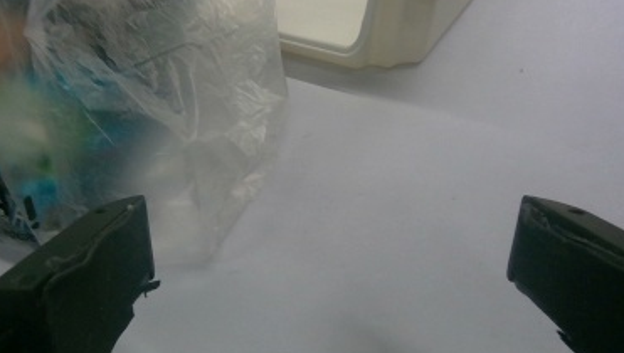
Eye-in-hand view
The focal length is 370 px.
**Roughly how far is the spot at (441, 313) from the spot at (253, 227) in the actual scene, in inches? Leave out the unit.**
3.5

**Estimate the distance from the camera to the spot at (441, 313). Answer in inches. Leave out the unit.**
5.7

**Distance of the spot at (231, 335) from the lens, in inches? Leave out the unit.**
5.5

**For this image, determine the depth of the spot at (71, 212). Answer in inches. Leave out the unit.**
5.6

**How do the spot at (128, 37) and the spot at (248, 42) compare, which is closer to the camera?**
spot at (128, 37)

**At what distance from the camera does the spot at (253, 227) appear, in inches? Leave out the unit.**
6.8

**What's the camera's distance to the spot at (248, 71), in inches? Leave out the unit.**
7.4

